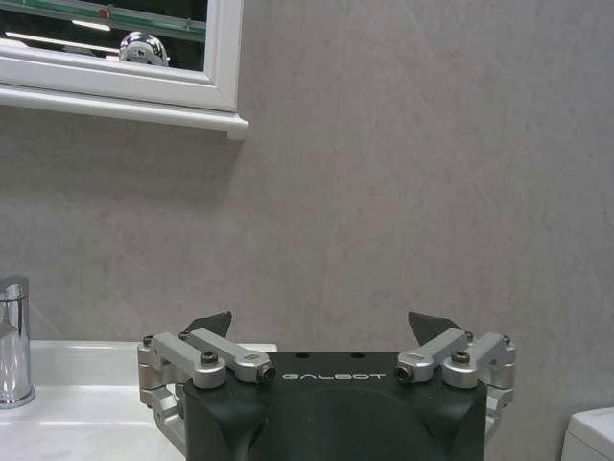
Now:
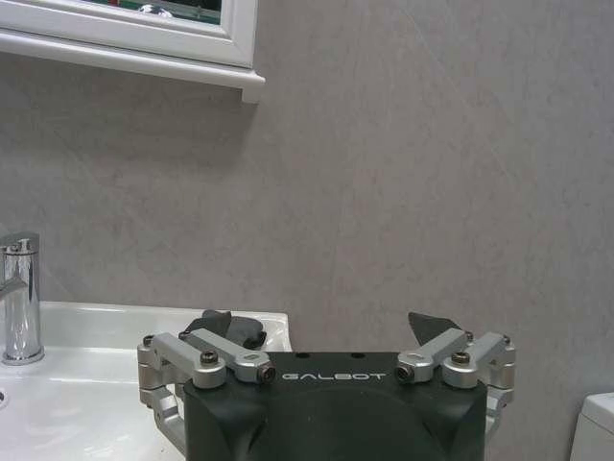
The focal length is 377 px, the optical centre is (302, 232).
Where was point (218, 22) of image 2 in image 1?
[201, 69]
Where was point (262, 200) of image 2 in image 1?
[249, 233]
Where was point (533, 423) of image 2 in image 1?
[522, 440]
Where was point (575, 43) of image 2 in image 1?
[550, 74]
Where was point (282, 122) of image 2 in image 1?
[267, 157]
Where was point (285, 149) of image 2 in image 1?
[271, 183]
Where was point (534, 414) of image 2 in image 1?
[523, 432]
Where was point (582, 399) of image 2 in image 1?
[569, 416]
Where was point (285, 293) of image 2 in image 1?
[274, 323]
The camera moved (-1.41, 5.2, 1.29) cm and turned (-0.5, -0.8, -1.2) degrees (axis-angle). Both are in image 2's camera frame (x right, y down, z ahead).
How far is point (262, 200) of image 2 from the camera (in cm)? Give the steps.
Same point in image 1: (249, 233)
Lens distortion: small
Without the rotation = (249, 233) rotated by (0.5, 0.8, 1.2) degrees = (254, 229)
Shift in y = 229 - 200 = 29 px
Pixels from centre = 229 - 232 = -3 px
Depth = (focal length * move down - pixels from centre * move ahead) / shift = (377 * 5.2 - (-3) * 1.29) / 29 = (1960.4 - (-3.87)) / 29 = 1964.27 / 29 = 67.7 cm
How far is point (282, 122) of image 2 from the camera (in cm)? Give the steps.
Same point in image 1: (267, 157)
Lens distortion: small
Without the rotation = (267, 157) rotated by (0.5, 0.8, 1.2) degrees = (274, 153)
Shift in y = 153 - 122 = 31 px
Pixels from centre = 153 - 232 = -79 px
Depth = (focal length * move down - pixels from centre * move ahead) / shift = (377 * 5.2 - (-79) * 1.29) / 31 = (1960.4 - (-101.91)) / 31 = 2062.31 / 31 = 66.5 cm
